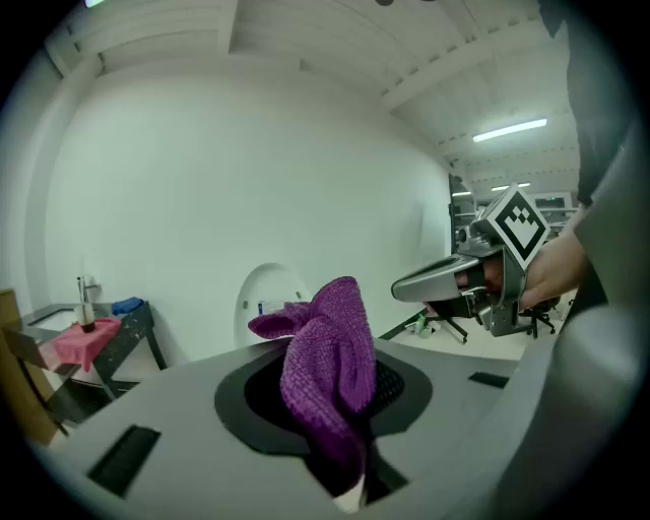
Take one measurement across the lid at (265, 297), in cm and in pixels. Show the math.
True span ≈ 40.7 cm
Opposite edges: (233, 327), (295, 272)
Span in pixels = √((295 - 233)² + (327 - 272)²) = 83 px
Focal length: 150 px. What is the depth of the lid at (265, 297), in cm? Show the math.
Depth = focal length × true span / span in pixels = 150 × 40.7 / 83 = 73.6 cm
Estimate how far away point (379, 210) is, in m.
1.246
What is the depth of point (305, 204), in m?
0.898
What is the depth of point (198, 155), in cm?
57.3
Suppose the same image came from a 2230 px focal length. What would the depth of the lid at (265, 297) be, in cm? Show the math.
Depth = focal length × true span / span in pixels = 2230 × 40.7 / 83 = 1093.5 cm
